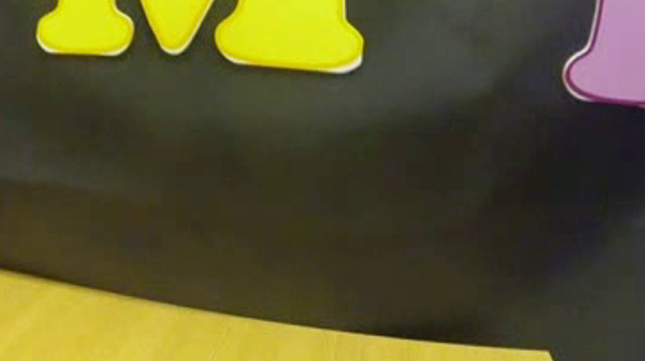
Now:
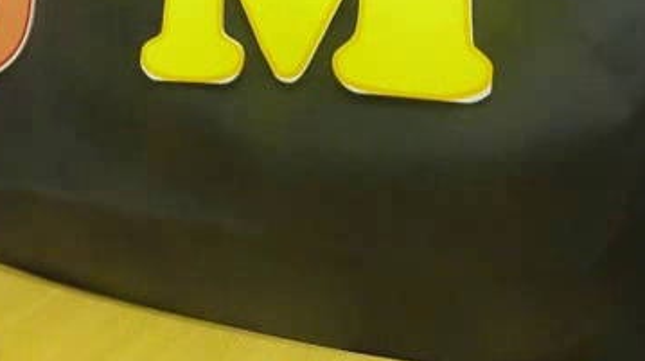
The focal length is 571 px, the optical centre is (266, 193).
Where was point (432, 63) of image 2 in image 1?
[306, 37]
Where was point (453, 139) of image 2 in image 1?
[326, 108]
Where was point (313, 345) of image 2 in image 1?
[198, 310]
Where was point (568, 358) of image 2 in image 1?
[445, 318]
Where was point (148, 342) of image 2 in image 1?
[40, 309]
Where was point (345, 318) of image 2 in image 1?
[228, 282]
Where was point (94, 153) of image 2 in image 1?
out of view
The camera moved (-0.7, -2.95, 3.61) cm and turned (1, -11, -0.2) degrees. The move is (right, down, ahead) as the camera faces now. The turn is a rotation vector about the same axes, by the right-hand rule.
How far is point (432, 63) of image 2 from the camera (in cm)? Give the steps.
In image 1: (306, 37)
Lens distortion: too large to triangulate
Estimated depth ≈ 48.0 cm
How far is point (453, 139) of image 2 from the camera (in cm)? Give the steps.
In image 1: (326, 108)
Lens distortion: too large to triangulate
Estimated depth ≈ 49.7 cm
